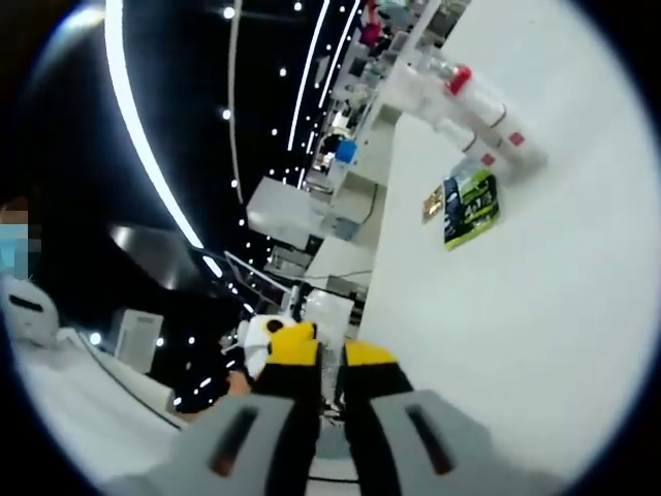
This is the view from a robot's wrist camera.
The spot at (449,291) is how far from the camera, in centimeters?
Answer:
26.4
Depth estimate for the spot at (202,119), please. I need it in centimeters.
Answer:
220.1
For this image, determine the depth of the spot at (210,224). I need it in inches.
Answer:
146.3
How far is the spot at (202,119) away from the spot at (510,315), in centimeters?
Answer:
335.0
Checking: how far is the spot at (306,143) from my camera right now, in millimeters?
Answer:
5259
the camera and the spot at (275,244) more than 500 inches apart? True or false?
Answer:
False
